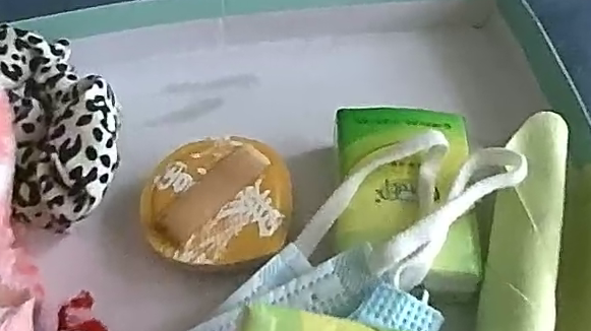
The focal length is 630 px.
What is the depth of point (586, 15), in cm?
25.6
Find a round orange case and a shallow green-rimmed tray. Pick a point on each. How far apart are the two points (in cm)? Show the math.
Round orange case: pixel (221, 204), depth ≈ 20.3 cm
Shallow green-rimmed tray: pixel (555, 72), depth ≈ 21.5 cm
Gap in the image plane ≈ 13.9 cm
Depth gap = 21.5 - 20.3 = 1.2 cm
Straight-line distance = √(gap in the image plane² + depth gap²) = √(13.9² + 1.2²) = 14.0 cm
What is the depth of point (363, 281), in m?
0.178
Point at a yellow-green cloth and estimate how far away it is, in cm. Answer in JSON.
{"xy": [545, 264], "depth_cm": 17.1}
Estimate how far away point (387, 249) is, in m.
0.176
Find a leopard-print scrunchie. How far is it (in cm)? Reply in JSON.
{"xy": [58, 132], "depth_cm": 20.1}
